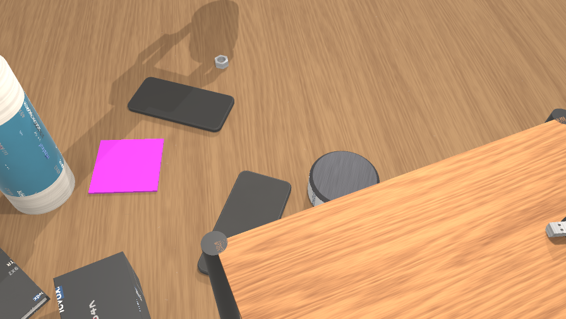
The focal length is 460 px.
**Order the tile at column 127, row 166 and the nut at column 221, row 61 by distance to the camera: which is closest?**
The tile

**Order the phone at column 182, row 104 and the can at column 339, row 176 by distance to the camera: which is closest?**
The can

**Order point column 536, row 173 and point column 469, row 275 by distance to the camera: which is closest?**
Point column 469, row 275

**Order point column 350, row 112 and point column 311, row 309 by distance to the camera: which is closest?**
Point column 311, row 309

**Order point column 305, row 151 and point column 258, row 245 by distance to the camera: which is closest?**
Point column 258, row 245

